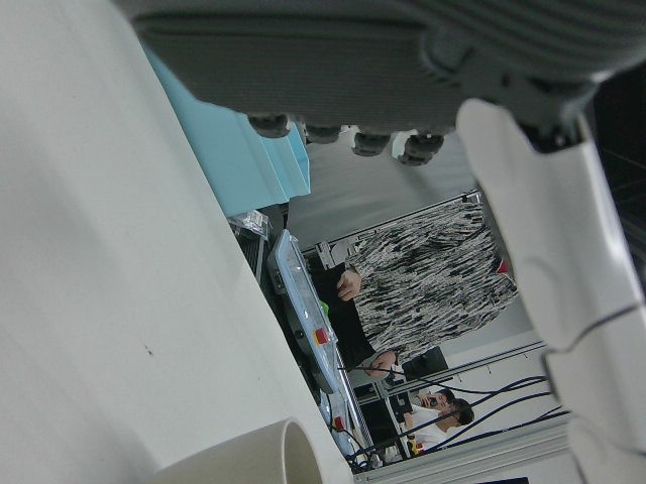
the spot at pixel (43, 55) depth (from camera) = 34 cm
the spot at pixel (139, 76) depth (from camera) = 50 cm
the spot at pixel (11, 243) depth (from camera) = 25 cm
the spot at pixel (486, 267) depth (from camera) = 170 cm
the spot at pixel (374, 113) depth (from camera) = 9 cm
